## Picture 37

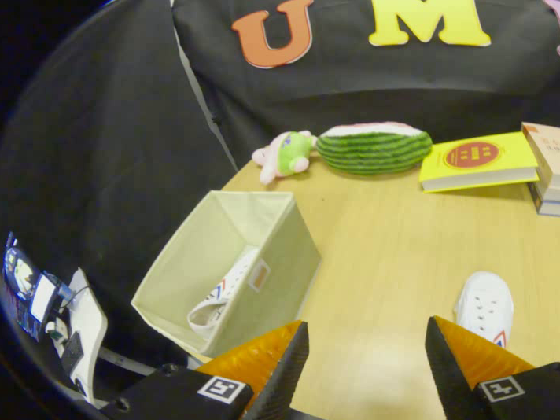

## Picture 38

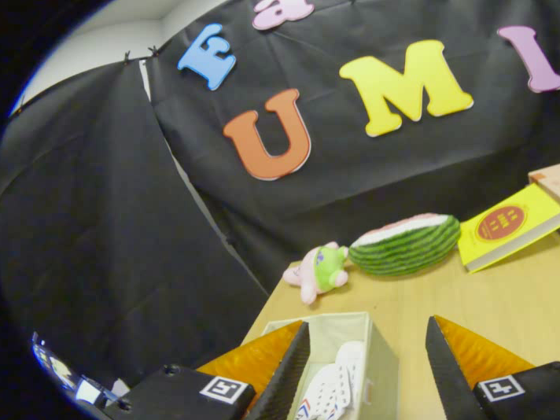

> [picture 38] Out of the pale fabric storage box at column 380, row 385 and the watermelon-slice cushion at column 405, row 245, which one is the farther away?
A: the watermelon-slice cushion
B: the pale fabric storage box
A
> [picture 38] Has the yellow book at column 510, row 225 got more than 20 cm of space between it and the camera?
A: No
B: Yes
B
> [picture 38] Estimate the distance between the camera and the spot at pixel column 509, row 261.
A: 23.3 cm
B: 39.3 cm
B
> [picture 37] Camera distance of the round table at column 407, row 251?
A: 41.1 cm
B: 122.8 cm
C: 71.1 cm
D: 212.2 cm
A
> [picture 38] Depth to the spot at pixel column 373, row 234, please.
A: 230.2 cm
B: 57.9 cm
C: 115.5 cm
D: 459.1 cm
B
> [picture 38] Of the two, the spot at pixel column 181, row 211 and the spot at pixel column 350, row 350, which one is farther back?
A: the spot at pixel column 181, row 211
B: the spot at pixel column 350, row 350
A
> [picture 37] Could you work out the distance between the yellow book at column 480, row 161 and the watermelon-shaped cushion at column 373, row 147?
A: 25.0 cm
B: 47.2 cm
A
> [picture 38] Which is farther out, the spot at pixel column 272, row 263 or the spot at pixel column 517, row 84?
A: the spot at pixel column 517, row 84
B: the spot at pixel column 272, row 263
B
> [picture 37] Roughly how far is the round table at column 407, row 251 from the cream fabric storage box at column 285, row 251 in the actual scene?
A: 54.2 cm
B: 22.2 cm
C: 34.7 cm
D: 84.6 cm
B
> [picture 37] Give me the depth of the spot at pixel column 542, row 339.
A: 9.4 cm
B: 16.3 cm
B
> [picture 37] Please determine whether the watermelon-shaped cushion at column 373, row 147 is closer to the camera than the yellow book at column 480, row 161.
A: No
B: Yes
A
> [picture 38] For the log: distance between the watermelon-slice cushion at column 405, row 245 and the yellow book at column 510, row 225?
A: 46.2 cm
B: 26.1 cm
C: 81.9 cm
B
